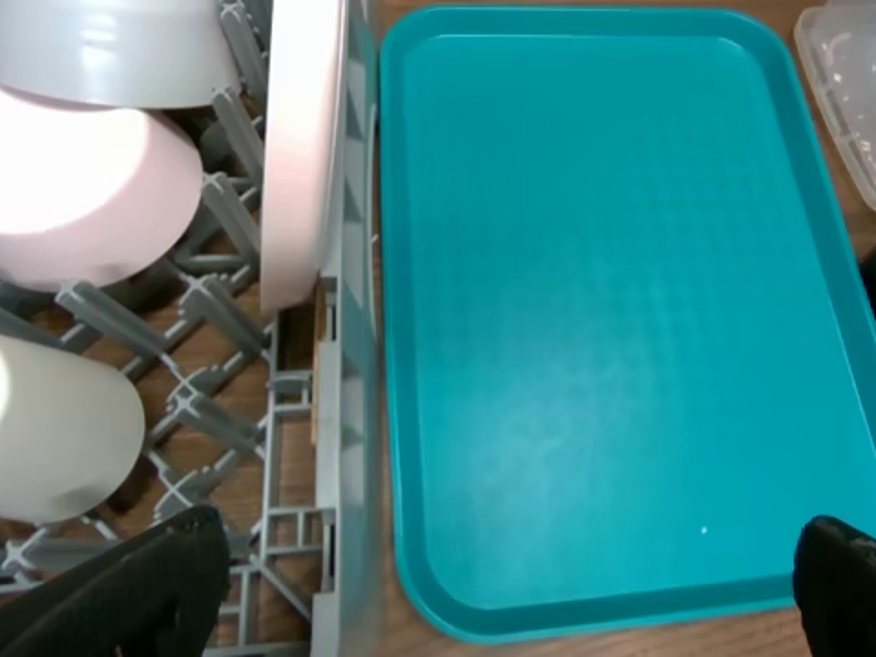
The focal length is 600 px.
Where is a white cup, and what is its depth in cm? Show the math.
Pixel: (35, 411)
Edge pixels: (9, 516), (43, 346)
Span in the image = sqrt((43 - 9)^2 + (516 - 346)^2) = 173 px
Real span ≈ 6.9 cm
Depth = focal length * real span / span in the image = 600 * 6.9 / 173 = 23.9 cm
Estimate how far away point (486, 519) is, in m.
0.320
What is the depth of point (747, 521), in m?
0.334
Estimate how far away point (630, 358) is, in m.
0.360
